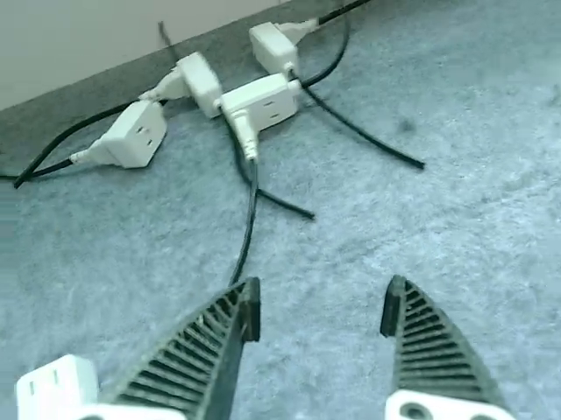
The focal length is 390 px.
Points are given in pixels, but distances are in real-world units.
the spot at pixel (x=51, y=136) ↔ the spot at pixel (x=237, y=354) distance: 12.2 inches
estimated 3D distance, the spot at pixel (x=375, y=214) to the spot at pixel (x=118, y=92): 10.2 inches
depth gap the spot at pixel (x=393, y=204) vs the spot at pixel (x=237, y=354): 4.8 inches
